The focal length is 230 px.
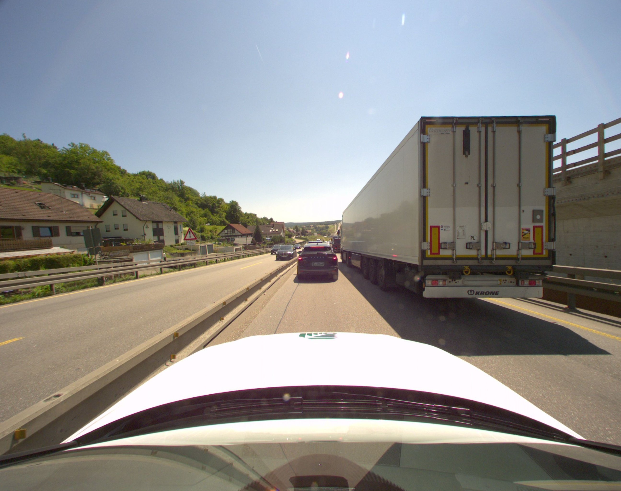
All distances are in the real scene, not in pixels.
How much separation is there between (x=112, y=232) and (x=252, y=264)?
45.4 m

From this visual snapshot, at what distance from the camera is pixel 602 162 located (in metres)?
7.49

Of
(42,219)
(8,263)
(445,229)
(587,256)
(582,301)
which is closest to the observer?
(445,229)

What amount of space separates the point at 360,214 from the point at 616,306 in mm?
7675

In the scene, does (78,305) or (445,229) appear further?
(78,305)

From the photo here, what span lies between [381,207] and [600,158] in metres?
7.19

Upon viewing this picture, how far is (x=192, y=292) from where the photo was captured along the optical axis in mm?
8158

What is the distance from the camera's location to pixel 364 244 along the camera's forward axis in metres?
10.0

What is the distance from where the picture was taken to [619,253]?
7979 millimetres

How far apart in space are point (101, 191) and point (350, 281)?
330ft

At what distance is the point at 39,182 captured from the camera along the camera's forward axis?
7126 cm

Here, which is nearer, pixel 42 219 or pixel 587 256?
pixel 587 256

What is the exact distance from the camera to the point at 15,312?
19.7 ft

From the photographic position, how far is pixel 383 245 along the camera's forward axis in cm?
715

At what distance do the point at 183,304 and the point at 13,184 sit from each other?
90431 mm

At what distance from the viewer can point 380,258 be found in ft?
24.8

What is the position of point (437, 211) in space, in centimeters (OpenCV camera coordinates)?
(226, -59, 428)

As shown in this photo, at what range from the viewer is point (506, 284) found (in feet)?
14.4

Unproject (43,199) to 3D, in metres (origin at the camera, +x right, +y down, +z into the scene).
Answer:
(-33.65, -5.46, 28.80)

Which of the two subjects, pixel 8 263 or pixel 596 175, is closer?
pixel 596 175

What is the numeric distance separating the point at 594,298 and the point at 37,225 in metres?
42.4

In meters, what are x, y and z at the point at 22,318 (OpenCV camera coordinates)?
(-6.76, 1.71, 5.38)

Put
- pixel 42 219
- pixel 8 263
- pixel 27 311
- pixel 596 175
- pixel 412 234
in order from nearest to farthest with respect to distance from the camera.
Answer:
pixel 412 234 → pixel 27 311 → pixel 596 175 → pixel 8 263 → pixel 42 219
